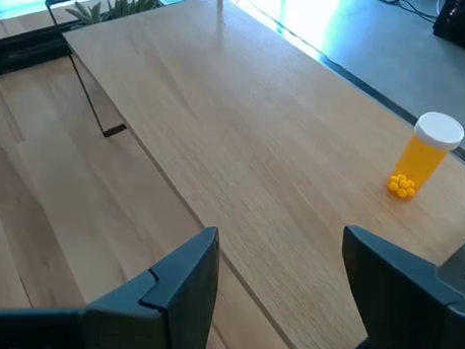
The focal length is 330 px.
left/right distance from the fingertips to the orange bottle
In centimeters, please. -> right by 9.3 cm
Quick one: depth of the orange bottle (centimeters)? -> 20.2 cm
